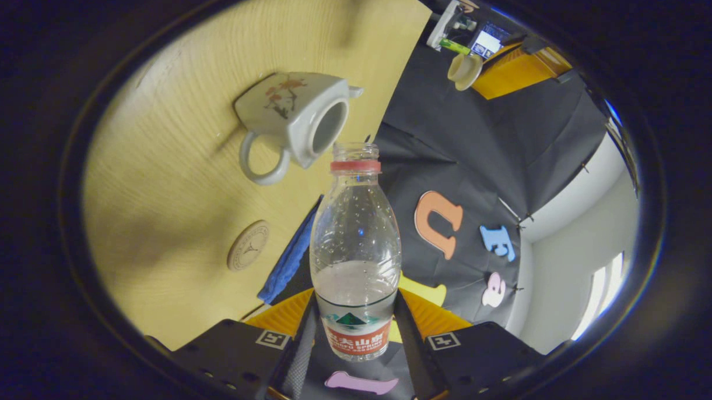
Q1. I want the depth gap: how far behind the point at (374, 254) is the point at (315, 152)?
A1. 74 mm.

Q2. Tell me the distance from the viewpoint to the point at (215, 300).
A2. 238 mm.

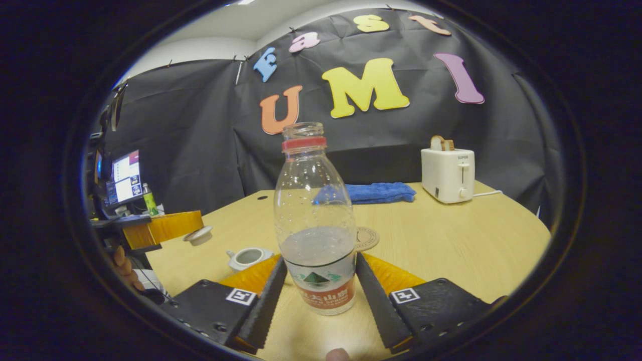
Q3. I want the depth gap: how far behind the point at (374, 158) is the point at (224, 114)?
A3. 379 mm.

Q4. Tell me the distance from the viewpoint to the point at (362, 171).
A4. 695 mm.

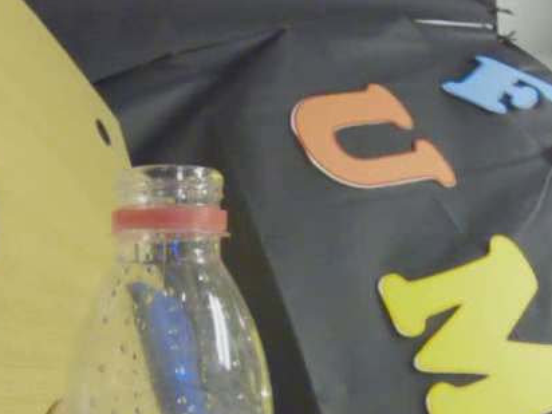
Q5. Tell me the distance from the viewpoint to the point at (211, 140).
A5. 938 mm.

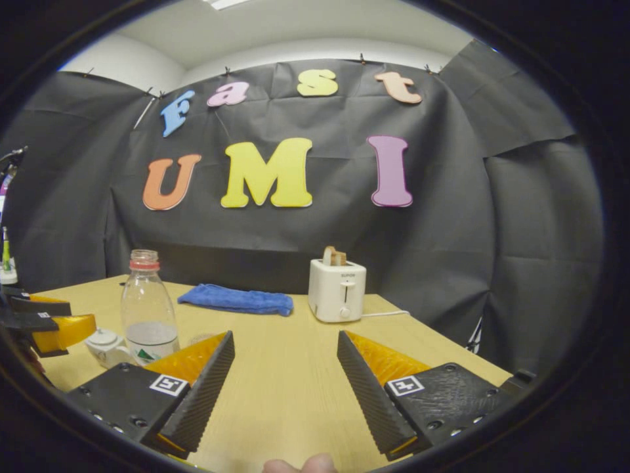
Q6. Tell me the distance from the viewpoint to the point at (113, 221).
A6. 789 mm.

